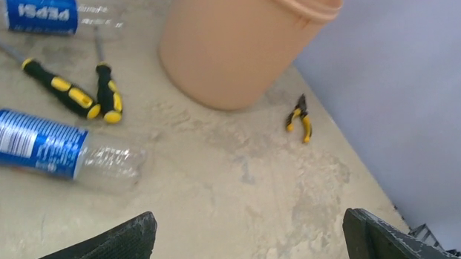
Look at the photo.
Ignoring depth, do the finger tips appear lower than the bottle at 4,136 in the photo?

Yes.

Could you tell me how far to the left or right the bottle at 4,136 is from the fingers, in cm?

24.7 centimetres to the left.

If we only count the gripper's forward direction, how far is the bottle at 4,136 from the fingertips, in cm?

Approx. 13.7 centimetres.

